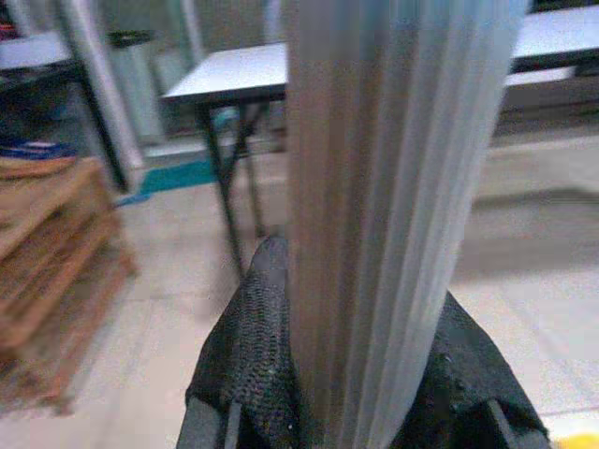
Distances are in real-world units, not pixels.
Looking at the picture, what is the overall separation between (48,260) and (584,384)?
1352mm

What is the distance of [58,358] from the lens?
2.877 ft

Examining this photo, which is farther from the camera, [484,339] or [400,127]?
[484,339]

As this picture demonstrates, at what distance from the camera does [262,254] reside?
7.7cm

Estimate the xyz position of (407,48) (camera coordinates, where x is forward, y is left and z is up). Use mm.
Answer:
(37, -11, 17)

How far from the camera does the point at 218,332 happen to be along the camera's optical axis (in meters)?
0.07

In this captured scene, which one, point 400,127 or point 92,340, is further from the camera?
point 92,340

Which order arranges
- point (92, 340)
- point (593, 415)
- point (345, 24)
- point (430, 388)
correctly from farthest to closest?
point (92, 340) > point (593, 415) > point (430, 388) > point (345, 24)

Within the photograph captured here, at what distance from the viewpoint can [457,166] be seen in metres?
0.05

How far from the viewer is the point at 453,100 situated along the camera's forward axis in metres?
0.04

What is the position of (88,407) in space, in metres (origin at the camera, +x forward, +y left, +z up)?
(0.922, 0.512, -0.455)

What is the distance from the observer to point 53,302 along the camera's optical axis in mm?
877

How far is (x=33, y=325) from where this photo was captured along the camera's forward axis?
81.2 cm

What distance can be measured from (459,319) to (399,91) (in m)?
0.04

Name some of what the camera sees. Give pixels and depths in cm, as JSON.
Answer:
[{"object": "pole", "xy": [393, 187], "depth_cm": 5.3}]

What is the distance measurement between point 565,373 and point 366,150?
43.20 inches

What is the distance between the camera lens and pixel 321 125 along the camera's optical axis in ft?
0.17
